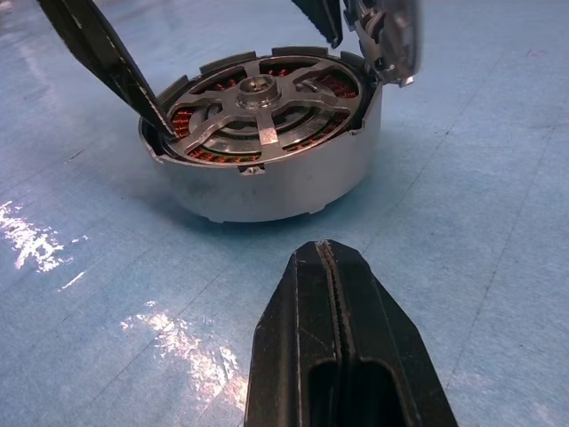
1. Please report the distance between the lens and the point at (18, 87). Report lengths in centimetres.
32.0
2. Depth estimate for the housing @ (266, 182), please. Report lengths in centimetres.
11.4
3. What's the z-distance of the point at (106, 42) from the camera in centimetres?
11.4
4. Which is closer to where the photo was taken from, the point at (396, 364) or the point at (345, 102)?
point at (396, 364)
